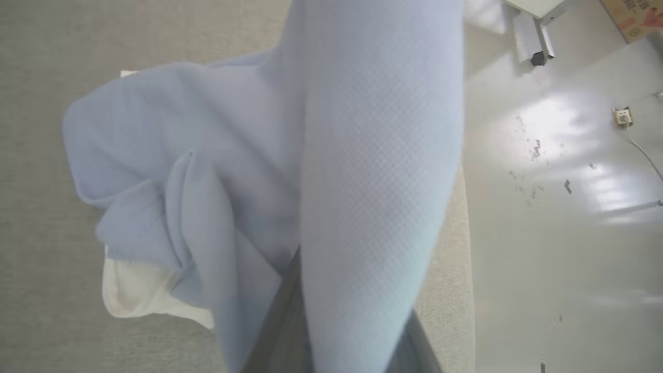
Where along the depth axis is the point at (x=488, y=23), counting from the camera? (Unit: m) It's 1.053m away.
how far is the point at (x=548, y=183) from the point at (x=608, y=90) in real life
(Unit: m) Around 0.885m, point to point.
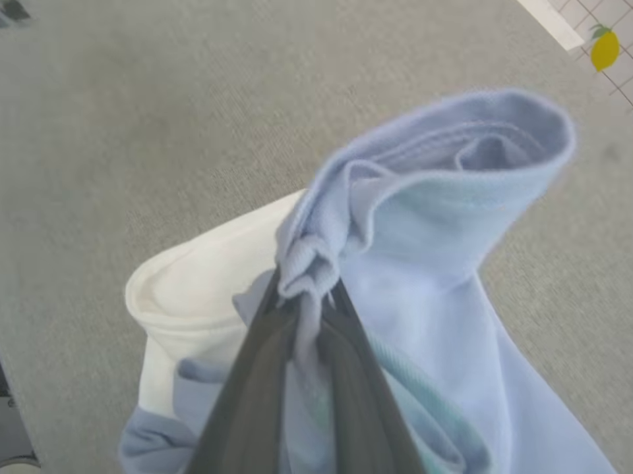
Where along the depth axis is the point at (x=257, y=110), counting from the camera? (Unit: m) It's 0.200m away.
how far is the point at (x=497, y=388) from the point at (x=601, y=60) in real life
(Unit: m) Around 0.805m, point to point.
